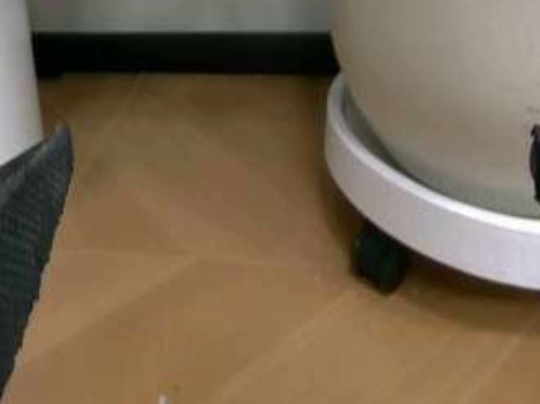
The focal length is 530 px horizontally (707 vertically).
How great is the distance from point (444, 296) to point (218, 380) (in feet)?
0.805

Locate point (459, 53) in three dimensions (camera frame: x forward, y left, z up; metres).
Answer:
(0.439, -0.156, 0.092)

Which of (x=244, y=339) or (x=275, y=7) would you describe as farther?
(x=275, y=7)

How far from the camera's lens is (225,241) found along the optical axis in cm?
64.2

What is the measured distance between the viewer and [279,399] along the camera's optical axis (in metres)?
0.486

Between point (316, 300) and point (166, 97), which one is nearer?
point (316, 300)

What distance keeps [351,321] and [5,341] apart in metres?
0.481

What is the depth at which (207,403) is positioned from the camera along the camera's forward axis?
0.484 meters

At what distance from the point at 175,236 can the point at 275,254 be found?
0.124 meters

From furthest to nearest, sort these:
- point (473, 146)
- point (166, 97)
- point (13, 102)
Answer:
point (166, 97)
point (13, 102)
point (473, 146)

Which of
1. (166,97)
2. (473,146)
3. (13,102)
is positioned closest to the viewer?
(473,146)

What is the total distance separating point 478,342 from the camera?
0.530 metres

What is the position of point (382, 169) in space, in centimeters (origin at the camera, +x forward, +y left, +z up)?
(53.8, -11.2, 2.5)

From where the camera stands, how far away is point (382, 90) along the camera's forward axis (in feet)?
1.715

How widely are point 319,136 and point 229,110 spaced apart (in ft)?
0.525

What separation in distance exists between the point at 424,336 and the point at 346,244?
0.130 metres

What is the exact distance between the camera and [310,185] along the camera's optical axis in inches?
28.31

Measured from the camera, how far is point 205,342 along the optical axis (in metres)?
0.533

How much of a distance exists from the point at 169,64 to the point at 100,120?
0.178 metres

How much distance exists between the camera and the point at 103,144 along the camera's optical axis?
80.0cm

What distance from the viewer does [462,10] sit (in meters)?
0.424

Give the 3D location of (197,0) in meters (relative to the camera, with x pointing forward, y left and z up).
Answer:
(0.946, 0.133, 0.275)

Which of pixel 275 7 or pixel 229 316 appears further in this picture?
pixel 275 7
